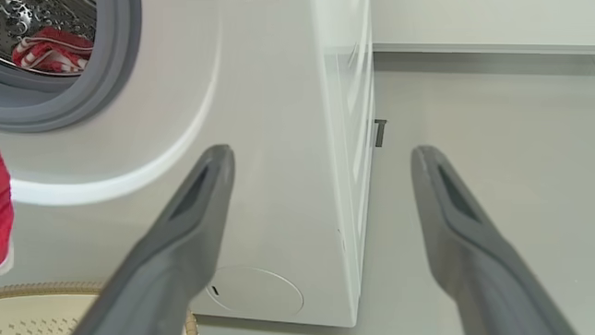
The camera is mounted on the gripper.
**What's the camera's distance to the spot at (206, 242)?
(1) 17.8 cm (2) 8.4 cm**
(2)

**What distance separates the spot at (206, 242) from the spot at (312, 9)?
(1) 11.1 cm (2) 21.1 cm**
(2)

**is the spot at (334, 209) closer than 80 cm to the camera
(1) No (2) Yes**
(2)

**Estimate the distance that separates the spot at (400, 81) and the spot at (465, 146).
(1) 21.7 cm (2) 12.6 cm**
(1)

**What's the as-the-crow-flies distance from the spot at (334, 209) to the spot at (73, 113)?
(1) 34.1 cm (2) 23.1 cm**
(2)

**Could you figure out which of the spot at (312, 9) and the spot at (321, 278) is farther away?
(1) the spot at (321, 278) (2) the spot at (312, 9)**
(1)

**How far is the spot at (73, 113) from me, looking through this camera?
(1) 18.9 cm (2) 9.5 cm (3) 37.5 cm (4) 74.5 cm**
(3)

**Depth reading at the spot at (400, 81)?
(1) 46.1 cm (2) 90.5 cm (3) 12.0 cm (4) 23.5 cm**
(2)

